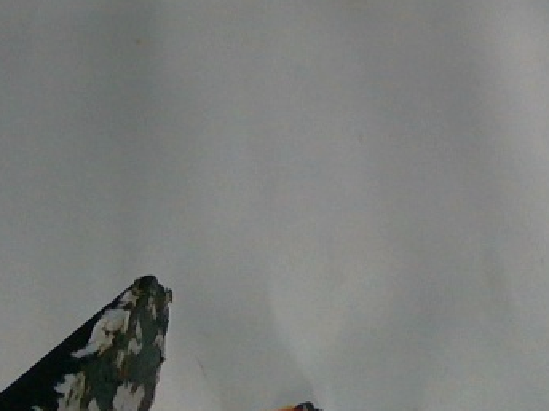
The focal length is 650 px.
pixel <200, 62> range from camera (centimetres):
29.9
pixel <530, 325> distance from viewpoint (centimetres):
24.3
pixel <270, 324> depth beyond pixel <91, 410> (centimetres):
17.0
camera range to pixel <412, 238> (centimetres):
26.0
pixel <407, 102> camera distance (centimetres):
28.3
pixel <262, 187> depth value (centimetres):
27.4
